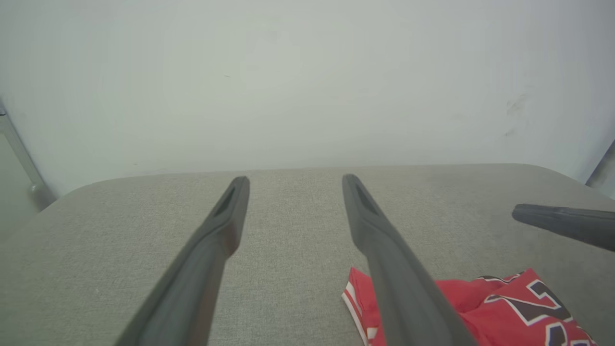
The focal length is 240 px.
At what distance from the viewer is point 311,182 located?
44.4cm

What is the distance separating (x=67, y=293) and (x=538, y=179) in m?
0.821

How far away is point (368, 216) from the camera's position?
8.0 centimetres

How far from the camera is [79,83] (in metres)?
0.530

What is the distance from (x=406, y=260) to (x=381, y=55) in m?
0.620

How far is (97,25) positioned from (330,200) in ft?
2.021

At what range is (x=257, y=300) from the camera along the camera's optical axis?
23.8cm

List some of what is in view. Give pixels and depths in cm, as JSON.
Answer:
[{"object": "garment", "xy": [505, 308], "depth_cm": 19.6}]

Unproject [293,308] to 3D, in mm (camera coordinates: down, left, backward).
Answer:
(145, 11, -232)

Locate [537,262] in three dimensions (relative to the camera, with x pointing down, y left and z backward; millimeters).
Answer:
(127, -299, -284)

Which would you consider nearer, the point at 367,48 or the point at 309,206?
the point at 309,206

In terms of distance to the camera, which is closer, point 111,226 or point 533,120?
point 111,226

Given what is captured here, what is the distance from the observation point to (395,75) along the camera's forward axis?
0.608m

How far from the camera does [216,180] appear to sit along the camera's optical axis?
450 millimetres

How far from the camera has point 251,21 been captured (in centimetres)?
51.6

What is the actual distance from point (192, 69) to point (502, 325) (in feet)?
2.189

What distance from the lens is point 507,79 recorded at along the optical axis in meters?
0.649

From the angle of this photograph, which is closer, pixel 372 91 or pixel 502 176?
pixel 502 176
